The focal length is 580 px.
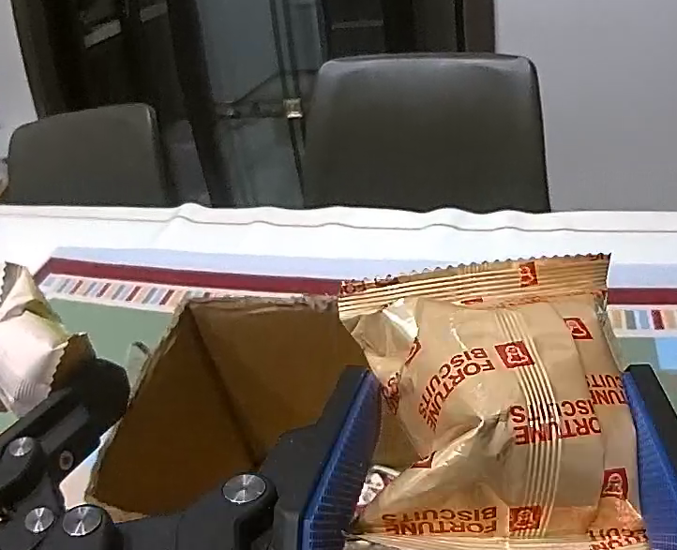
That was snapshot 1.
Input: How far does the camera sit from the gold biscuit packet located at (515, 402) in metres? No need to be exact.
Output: Roughly 0.10 metres from the viewpoint.
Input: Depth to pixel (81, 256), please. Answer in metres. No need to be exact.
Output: 0.73 metres, roughly.
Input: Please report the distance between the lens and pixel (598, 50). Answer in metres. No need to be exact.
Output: Depth: 1.11 metres.
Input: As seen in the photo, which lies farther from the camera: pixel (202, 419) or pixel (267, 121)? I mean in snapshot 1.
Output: Pixel (267, 121) lies farther out.
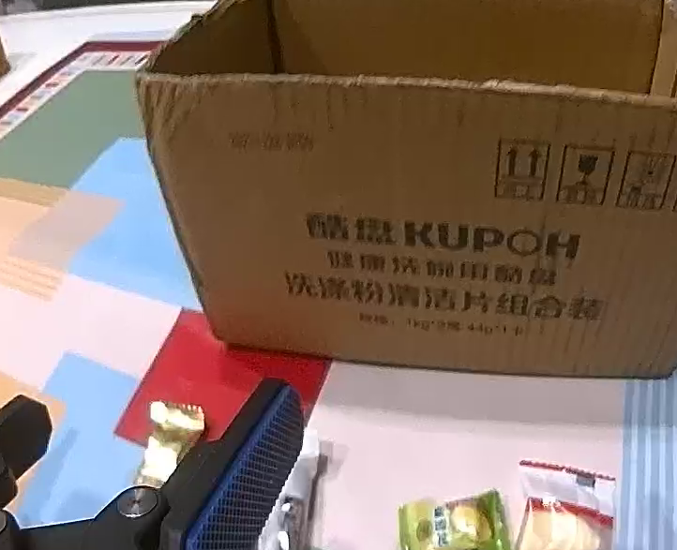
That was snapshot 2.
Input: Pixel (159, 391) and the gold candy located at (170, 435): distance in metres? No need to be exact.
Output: It comes to 0.03 metres.
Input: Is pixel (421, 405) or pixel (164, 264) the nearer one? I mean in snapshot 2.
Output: Pixel (421, 405), it seems.
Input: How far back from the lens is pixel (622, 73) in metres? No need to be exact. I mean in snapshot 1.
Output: About 1.12 metres from the camera.
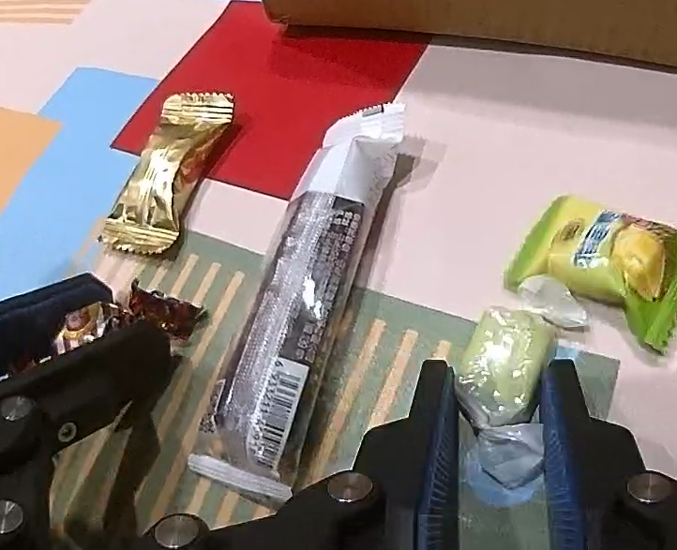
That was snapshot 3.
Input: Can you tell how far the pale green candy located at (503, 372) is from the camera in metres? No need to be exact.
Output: Depth: 0.12 metres.
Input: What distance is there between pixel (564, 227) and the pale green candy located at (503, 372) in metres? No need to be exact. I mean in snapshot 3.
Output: Roughly 0.04 metres.
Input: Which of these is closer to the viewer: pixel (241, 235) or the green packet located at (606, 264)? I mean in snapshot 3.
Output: Going with the green packet located at (606, 264).
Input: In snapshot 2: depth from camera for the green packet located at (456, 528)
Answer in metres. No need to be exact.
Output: Depth: 0.21 metres.
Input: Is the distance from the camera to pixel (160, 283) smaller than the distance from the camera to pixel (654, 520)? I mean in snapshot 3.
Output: No.
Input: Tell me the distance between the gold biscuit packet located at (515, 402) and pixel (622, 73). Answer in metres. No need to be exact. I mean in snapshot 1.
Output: approx 1.27 metres
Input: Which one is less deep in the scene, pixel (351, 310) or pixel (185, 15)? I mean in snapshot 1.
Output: Should be pixel (351, 310).
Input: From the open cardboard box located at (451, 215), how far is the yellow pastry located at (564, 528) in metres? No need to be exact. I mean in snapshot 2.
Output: The distance is about 0.13 metres.
